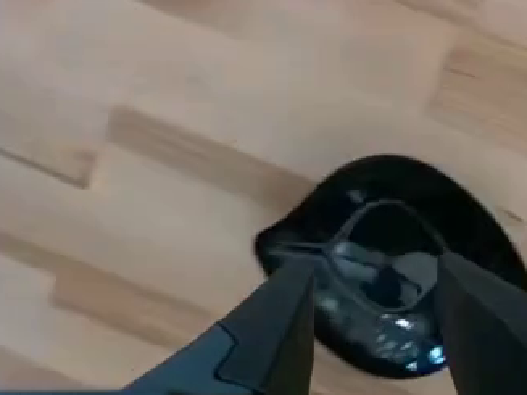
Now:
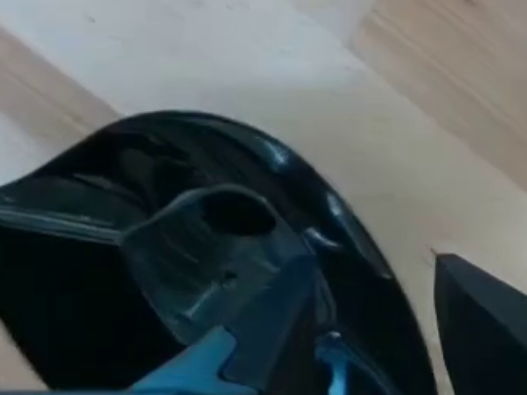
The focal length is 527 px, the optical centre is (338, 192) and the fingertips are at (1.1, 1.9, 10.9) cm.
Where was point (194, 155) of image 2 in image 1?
[366, 184]
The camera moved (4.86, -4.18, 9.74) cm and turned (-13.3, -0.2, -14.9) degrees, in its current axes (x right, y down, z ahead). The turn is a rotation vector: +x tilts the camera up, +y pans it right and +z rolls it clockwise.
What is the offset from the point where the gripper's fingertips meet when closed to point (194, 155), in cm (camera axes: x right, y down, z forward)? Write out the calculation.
In image 1: (366, 184)
Lens distortion: small
With the camera's turn undone = (366, 184) rotated by (13.3, 0.2, 14.9) degrees = (386, 68)
Disparity in x = 386 - 194 = 192 px
Pixels from centre = 386 - 338 = 48 px
Depth = (focal length * move right - pixels from centre * move ahead) / disparity = (527 * 4.86 - 48 * 9.74) / 192 = (2561.22 - 467.52) / 192 = 2093.7 / 192 = 10.9 cm
Right of the camera = (x - centre x) * depth / focal length = (194 - 338) * 10.9 / 527 = -3.0 cm
Down from the camera = (y - centre y) * depth / focal length = (155 - 192) * 10.9 / 527 = -0.8 cm
From the fingertips = (right, down, depth) - fingertips = (-3.0, -0.8, 10.9) - (1.1, 1.9, 10.9) = (-4.1, -2.7, 0.0) cm
Is that point where the fingertips would close? no
